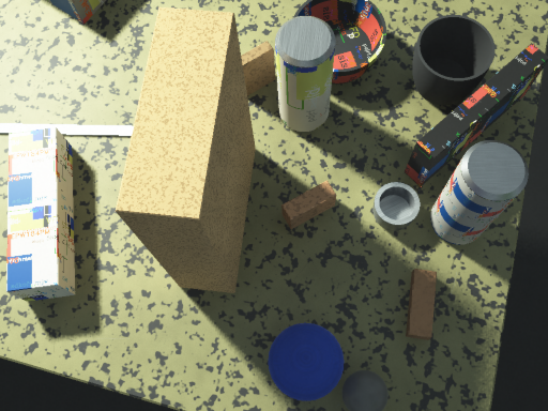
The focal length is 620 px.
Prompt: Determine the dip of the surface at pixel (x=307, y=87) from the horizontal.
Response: Roughly 90 deg.

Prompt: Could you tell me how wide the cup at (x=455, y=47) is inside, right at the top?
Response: Roughly 0.071 meters.

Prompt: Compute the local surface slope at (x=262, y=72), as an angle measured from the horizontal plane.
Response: Roughly 90 deg.

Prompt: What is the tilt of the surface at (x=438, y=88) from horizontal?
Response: Roughly 87 deg.

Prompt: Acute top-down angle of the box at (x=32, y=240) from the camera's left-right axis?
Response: Roughly 83 deg.

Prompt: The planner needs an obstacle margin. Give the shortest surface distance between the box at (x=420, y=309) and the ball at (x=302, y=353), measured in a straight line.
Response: Roughly 0.066 meters.

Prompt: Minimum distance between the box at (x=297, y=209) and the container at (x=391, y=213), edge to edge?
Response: Roughly 0.037 meters.

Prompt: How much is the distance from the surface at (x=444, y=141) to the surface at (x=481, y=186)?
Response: Roughly 0.091 meters.

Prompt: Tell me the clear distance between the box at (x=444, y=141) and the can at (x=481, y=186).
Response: Roughly 0.022 meters.

